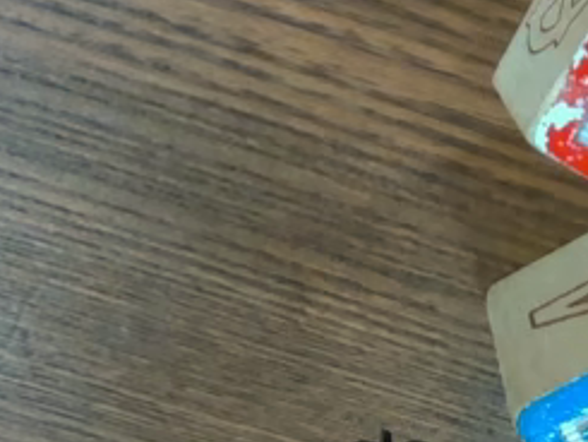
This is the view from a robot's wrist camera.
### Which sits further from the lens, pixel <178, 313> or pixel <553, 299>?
pixel <178, 313>

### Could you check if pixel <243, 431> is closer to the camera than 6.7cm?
no

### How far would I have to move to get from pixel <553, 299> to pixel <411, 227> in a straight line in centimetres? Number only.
2.2

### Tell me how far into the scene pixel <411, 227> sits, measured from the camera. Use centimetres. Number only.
10.7

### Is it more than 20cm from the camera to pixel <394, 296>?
no

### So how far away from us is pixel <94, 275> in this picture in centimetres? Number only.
11.7

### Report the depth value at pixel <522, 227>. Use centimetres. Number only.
10.5

